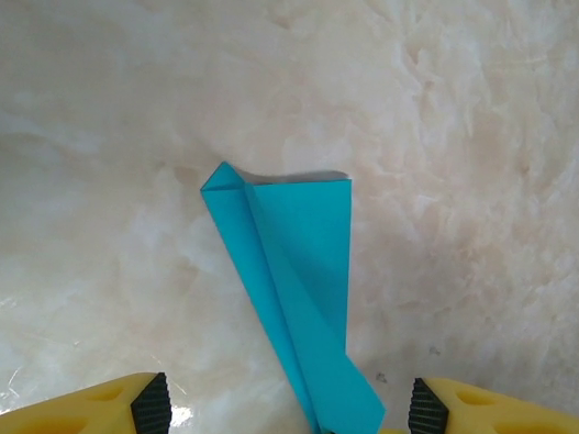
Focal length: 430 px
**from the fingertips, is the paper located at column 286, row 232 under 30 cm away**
yes

